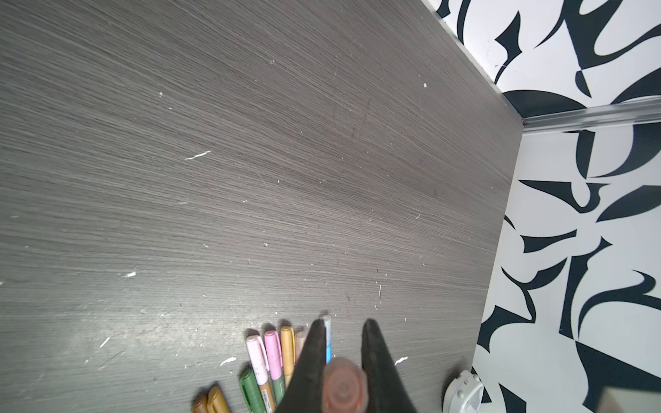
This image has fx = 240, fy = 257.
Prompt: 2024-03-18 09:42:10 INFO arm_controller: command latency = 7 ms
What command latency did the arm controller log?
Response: The arm controller logged a command latency of 7 ms.

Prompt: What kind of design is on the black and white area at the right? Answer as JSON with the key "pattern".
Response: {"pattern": "bold swirling, leaf-like black shapes on white"}

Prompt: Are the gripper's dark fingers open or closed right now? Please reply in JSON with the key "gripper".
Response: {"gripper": "open"}

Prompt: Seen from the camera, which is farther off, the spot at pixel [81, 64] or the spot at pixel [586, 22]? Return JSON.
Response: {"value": "spot at pixel [586, 22]"}

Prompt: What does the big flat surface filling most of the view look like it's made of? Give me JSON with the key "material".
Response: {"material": "wood or wood-look laminate"}

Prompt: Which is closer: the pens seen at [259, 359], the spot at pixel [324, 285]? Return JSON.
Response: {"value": "pens seen at [259, 359]"}

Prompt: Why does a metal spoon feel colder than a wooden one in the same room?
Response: Metal conducts heat away from your hand faster than wood does, so it feels colder.

